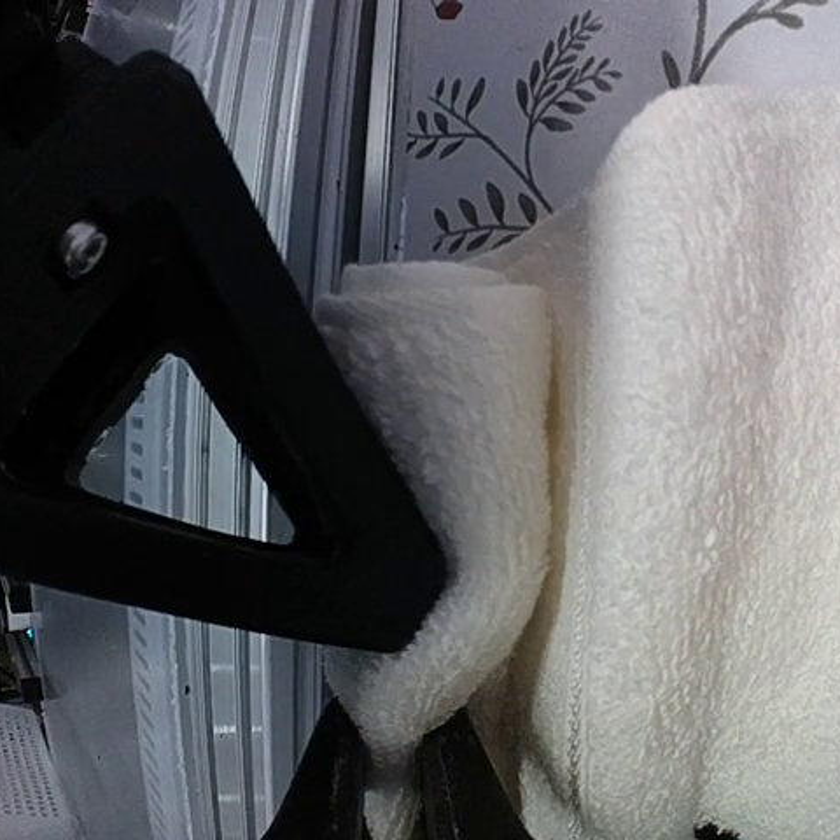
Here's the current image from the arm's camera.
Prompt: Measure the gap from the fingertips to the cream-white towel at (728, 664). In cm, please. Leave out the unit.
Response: 5.6

